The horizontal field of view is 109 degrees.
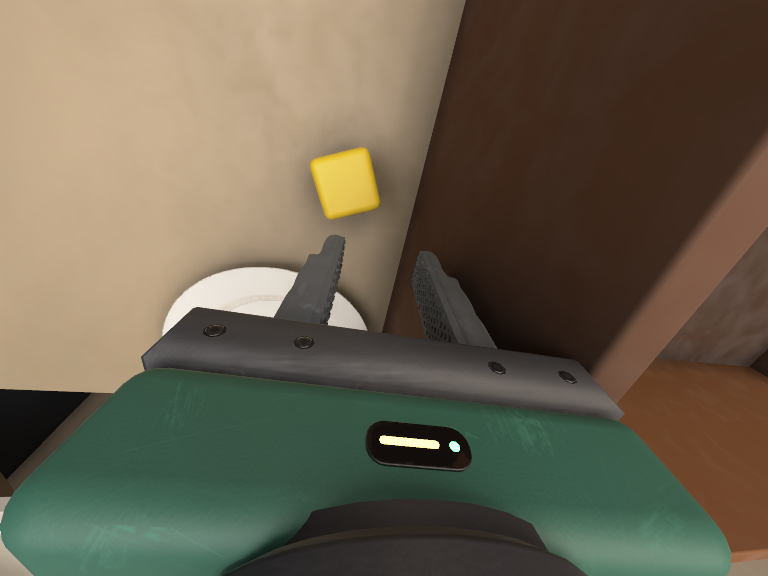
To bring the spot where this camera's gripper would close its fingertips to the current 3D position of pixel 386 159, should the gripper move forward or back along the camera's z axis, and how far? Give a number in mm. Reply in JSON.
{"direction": "forward", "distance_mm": 82}

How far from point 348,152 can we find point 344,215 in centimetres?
4.7

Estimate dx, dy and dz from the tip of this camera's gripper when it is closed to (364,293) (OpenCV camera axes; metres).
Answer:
(-0.021, 0.025, 0.150)

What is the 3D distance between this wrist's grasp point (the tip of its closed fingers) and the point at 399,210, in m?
0.126

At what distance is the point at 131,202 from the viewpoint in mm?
258

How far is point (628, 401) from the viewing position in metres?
0.329

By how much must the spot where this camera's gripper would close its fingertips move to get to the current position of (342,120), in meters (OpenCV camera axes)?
(-0.034, -0.131, 0.062)

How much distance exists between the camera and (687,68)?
6.8 cm

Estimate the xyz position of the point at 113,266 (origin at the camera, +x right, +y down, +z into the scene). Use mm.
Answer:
(-276, -22, 283)

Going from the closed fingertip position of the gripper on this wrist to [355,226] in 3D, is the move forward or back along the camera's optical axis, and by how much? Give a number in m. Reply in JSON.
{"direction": "forward", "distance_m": 0.109}

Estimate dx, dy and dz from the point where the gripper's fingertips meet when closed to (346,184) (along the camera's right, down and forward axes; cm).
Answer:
(-2.7, -6.3, 3.3)

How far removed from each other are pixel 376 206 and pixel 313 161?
0.058 meters

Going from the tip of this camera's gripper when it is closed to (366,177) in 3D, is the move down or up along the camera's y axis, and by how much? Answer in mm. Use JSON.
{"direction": "up", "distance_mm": 68}

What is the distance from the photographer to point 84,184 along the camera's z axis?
0.246 m

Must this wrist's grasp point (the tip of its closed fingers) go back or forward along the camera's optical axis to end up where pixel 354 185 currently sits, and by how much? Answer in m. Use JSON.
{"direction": "forward", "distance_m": 0.034}

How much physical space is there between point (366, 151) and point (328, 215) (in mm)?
57

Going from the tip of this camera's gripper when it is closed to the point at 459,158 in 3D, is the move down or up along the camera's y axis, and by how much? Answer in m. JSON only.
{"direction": "up", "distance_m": 0.071}

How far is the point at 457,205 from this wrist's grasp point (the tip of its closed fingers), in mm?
64

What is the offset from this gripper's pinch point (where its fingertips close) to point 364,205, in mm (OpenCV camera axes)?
(-13, -48, 40)

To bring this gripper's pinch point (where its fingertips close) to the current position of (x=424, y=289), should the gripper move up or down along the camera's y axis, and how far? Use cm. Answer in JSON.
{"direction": "down", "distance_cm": 1.9}
